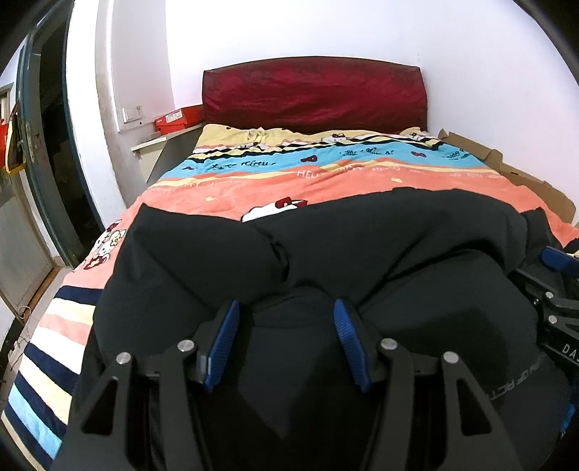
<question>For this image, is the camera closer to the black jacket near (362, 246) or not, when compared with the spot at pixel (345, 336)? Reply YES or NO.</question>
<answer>NO</answer>
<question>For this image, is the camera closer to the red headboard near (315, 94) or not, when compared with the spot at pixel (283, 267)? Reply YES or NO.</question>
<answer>NO</answer>
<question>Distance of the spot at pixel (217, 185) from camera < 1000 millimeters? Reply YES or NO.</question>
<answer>YES</answer>
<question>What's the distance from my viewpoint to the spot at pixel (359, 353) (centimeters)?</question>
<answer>Approximately 7.2 centimeters.</answer>
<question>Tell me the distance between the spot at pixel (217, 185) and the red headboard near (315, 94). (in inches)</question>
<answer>Roughly 35.4 inches in a straight line.</answer>
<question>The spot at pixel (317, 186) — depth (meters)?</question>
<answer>Depth: 0.556 meters.</answer>
